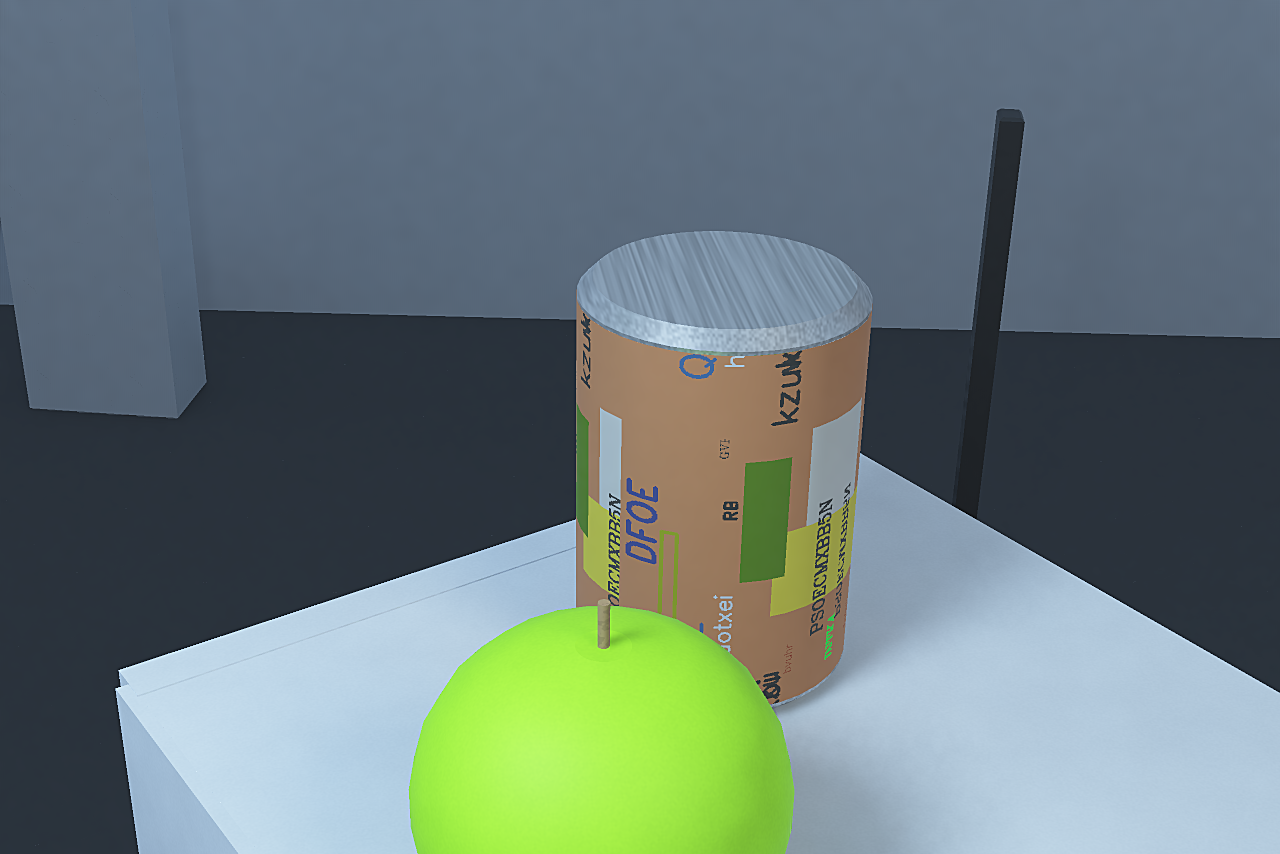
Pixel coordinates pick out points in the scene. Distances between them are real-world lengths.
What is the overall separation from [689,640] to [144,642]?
2420mm

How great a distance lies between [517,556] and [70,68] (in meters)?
2.76

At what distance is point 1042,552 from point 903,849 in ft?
8.52

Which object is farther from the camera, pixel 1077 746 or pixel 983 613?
pixel 983 613

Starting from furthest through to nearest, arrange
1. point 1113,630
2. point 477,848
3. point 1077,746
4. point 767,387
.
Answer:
point 1113,630 > point 1077,746 > point 767,387 > point 477,848

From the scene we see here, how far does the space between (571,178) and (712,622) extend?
3264 mm

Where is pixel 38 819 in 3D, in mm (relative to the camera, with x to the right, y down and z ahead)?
(-789, 515, 2260)

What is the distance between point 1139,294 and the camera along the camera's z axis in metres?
3.73

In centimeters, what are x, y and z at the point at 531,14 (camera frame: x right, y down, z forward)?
(-22.0, -83.5, 348.8)

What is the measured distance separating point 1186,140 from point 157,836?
3.43 meters

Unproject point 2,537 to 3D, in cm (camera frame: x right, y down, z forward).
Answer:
(-107.4, 18.6, 290.4)

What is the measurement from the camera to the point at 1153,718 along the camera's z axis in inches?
17.81

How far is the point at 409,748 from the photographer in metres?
0.43

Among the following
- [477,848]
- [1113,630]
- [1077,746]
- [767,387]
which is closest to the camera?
[477,848]

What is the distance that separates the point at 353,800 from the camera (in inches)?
16.40

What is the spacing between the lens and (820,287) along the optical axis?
0.42 m

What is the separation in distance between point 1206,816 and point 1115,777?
24 mm

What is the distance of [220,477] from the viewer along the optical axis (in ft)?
10.19

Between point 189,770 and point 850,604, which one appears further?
point 850,604

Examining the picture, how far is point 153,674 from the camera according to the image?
46.1 cm

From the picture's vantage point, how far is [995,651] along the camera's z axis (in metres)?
0.48

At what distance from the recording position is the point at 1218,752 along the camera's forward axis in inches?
17.32

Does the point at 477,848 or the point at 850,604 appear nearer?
the point at 477,848
